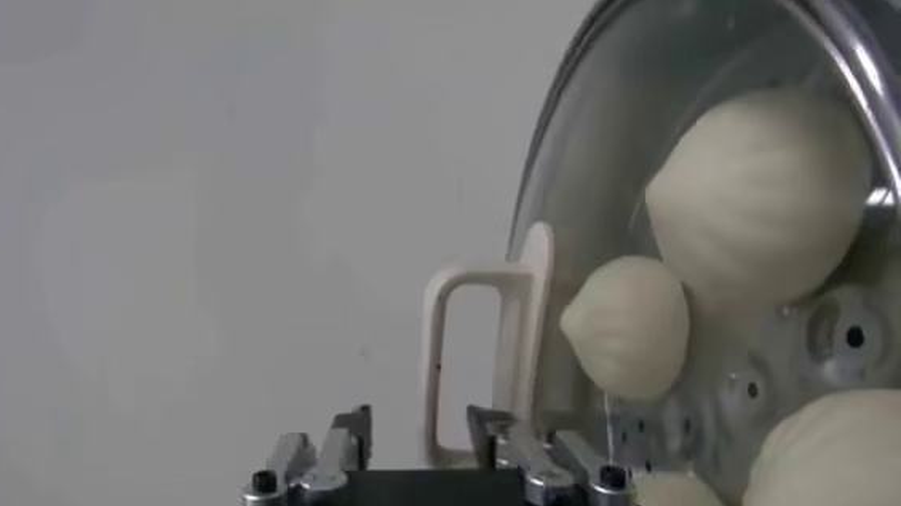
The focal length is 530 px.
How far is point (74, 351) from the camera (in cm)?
53.2
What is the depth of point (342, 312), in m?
0.52
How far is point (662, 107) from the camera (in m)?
0.25
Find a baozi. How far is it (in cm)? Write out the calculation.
Pixel: (625, 313)
Opposite edges: (580, 289), (682, 362)
Size in the image = √((682 - 580)² + (362 - 289)²) = 125 px
Actual size ≈ 6.3 cm
Distance from the camera = focal length · actual size / size in the image = 530 · 6.3 / 125 = 26.7 cm
